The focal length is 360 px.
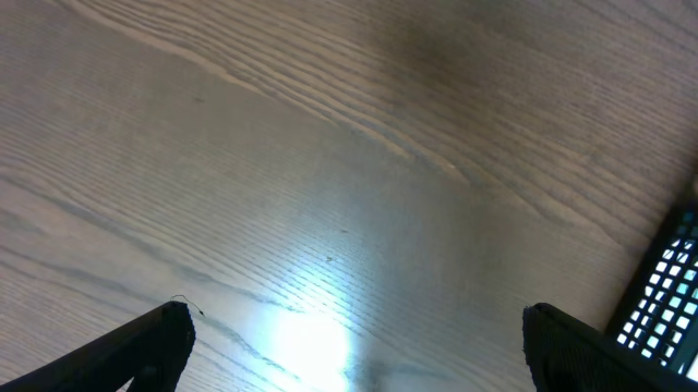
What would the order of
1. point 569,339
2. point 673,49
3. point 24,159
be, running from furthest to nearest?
point 24,159, point 673,49, point 569,339

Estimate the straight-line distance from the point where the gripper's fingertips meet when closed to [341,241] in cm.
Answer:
25.5

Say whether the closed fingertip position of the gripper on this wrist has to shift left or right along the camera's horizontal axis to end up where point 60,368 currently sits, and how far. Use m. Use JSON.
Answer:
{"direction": "left", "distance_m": 0.049}

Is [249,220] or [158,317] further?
[249,220]

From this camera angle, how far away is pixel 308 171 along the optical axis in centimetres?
34.9

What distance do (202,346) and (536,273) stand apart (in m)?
0.342

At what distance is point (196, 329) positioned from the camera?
361mm

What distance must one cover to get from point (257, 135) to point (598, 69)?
331mm

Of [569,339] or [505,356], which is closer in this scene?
[569,339]

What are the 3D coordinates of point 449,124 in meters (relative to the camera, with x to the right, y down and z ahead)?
(0.094, -0.069, 0.340)

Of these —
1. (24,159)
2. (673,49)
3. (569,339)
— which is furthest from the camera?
(24,159)

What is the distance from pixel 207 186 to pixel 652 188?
43.0 cm

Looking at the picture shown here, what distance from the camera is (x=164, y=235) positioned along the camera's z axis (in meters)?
0.360

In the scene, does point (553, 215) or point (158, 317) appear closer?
point (158, 317)

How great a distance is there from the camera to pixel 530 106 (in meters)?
0.335

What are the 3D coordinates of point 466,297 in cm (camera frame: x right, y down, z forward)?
(11.2, 9.9, 34.5)

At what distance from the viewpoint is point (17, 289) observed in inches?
14.58

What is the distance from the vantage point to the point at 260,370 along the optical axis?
35.9 centimetres

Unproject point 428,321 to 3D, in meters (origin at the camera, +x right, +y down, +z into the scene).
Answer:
(0.075, 0.124, 0.348)

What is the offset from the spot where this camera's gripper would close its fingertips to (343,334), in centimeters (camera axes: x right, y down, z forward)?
(-0.7, 10.5, 25.8)

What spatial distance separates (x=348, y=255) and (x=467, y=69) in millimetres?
213

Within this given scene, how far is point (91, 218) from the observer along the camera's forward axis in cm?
36.3

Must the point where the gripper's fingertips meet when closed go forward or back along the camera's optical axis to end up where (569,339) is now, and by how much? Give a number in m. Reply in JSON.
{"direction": "back", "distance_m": 0.021}

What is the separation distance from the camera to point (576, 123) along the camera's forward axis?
33.3cm

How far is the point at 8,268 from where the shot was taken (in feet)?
1.214

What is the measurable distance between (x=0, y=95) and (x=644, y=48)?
0.638 meters

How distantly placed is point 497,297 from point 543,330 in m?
0.284
